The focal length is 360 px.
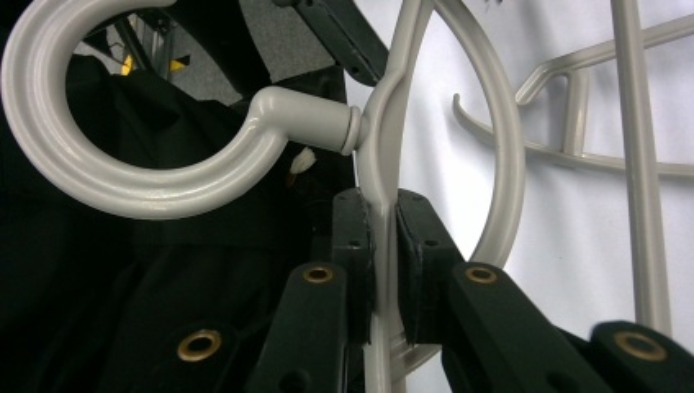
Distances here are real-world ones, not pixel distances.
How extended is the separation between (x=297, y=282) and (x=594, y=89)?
22.7cm

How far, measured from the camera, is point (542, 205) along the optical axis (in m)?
0.20

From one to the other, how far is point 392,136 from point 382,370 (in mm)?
59

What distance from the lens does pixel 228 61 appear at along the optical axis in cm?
45.8

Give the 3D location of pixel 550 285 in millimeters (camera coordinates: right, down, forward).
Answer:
(110, 48, 191)

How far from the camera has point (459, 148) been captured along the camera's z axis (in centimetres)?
22.7

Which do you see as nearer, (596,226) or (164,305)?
(596,226)

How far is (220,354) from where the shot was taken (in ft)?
0.18

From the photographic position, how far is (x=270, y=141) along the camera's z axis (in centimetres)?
8.6

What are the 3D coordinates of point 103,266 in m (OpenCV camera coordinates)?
(-0.167, 0.048, 0.243)

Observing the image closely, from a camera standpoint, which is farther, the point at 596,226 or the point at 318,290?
the point at 596,226

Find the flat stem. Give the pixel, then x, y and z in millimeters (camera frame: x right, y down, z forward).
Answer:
(382, 246), at (9, 13, 90)

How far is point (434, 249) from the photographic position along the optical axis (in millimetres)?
76

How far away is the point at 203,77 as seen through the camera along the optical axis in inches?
43.42

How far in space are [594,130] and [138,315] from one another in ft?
1.02

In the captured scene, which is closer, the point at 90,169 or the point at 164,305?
the point at 90,169

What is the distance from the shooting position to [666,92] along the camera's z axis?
0.20m

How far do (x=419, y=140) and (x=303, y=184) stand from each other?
14.3 centimetres
